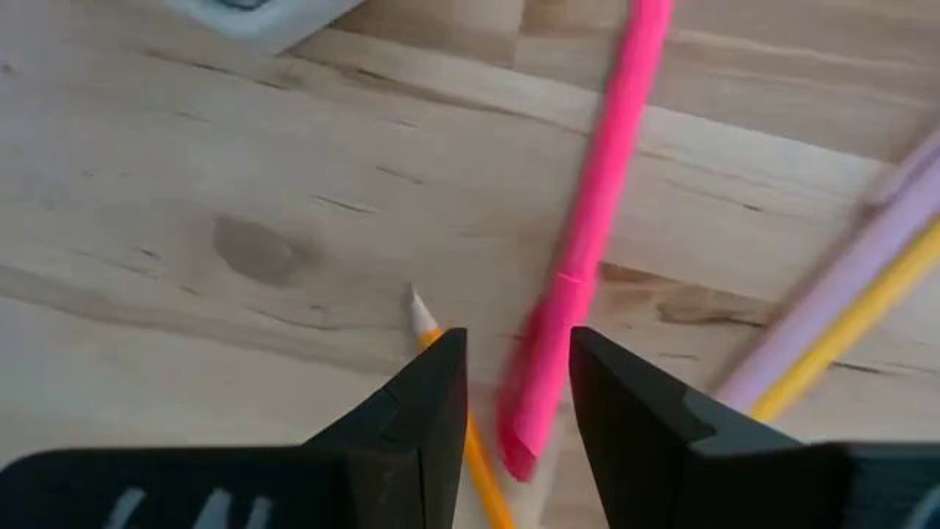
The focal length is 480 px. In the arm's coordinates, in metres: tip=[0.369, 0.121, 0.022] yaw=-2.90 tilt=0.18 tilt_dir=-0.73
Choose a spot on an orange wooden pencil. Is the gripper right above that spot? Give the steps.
Orange wooden pencil: at (482, 473)
Spot straight below the gripper: (524, 306)
Error right in the image ~ -0.012 m
Error up in the image ~ -0.054 m
Image right, in the arm's axes = (cos(yaw), sin(yaw)) = (cos(-2.90), sin(-2.90)) = (-0.971, -0.239)
Image up, in the arm's axes = (-sin(yaw), cos(yaw)) = (0.239, -0.971)
Move = error right * image right + error up * image up = -0.012 * (-0.971, -0.239) + (-0.054) * (0.239, -0.971) = (-0.001, 0.055) m
New position = tip + move = (0.369, 0.121) + (-0.001, 0.055) = (0.368, 0.176) m
Distance to move = sqrt((-0.001)**2 + 0.055**2) = 0.055 m
Lined up (within 0.02 m)? 0.055 >= 0.02, so no
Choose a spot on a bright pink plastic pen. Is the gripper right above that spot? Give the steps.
Bright pink plastic pen: at (597, 221)
Spot straight below the gripper: (524, 306)
Error right in the image ~ 0.020 m
Error up in the image ~ 0.025 m
Image right, in the arm's axes = (cos(yaw), sin(yaw)) = (cos(-2.90), sin(-2.90)) = (-0.971, -0.239)
Image up, in the arm's axes = (-sin(yaw), cos(yaw)) = (0.239, -0.971)
Move = error right * image right + error up * image up = 0.020 * (-0.971, -0.239) + 0.025 * (0.239, -0.971) = (-0.013, -0.029) m
New position = tip + move = (0.369, 0.121) + (-0.013, -0.029) = (0.356, 0.092) m
Distance to move = sqrt((-0.013)**2 + (-0.029)**2) = 0.032 m
Lined up (within 0.02 m)? 0.032 >= 0.02, so no
